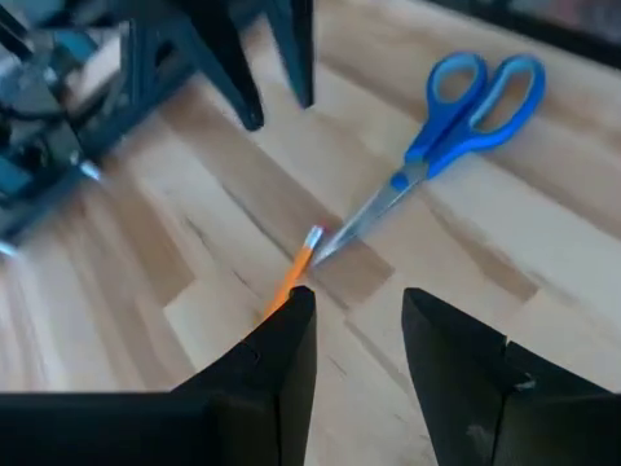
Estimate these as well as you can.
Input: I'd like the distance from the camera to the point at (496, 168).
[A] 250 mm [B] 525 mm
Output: [A] 250 mm
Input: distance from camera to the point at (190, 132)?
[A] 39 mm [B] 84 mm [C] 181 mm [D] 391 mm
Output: [D] 391 mm
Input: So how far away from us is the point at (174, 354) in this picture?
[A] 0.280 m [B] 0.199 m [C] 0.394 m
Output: [A] 0.280 m
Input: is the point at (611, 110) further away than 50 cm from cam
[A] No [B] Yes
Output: [A] No
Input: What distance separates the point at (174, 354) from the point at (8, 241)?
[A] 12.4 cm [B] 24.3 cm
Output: [B] 24.3 cm
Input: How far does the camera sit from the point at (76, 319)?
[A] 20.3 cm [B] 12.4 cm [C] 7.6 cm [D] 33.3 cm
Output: [D] 33.3 cm
